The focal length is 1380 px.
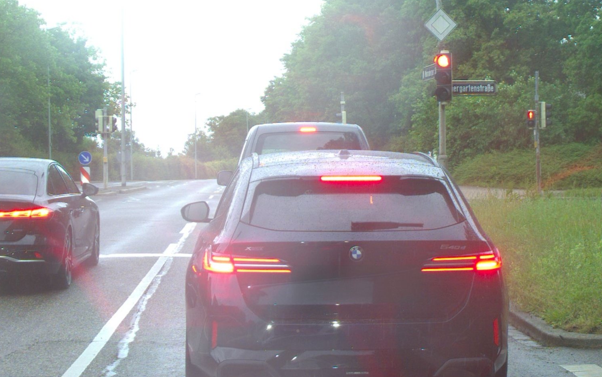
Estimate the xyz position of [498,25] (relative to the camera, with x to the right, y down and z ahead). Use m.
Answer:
(9.29, -7.57, 64.60)

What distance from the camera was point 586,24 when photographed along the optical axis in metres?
60.7

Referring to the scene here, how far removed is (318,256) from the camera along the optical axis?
7353 mm

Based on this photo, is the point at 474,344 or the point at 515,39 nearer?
the point at 474,344

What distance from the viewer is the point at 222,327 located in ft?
24.1

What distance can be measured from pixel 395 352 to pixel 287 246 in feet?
2.61

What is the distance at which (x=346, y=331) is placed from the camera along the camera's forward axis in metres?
7.30

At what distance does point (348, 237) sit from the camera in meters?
7.35

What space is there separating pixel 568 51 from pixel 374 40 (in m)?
11.6

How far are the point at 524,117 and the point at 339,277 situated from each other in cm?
4681

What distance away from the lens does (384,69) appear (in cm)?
6805

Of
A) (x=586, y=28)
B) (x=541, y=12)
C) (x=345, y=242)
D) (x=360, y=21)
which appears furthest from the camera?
(x=360, y=21)

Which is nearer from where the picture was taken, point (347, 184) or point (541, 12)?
point (347, 184)

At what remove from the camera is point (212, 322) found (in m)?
7.30

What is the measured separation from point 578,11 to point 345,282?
5061 centimetres

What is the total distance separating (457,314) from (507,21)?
58.2 meters

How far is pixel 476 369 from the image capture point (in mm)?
7382

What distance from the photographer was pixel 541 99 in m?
54.0

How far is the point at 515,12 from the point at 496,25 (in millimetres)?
3917

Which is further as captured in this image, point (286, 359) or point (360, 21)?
point (360, 21)

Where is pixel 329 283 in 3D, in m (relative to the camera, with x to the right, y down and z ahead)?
(0.15, 0.50, 7.31)

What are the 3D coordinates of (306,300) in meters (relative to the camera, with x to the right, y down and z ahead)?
(0.03, 0.59, 7.32)

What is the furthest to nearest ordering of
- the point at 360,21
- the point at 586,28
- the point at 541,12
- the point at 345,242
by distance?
the point at 360,21 → the point at 541,12 → the point at 586,28 → the point at 345,242
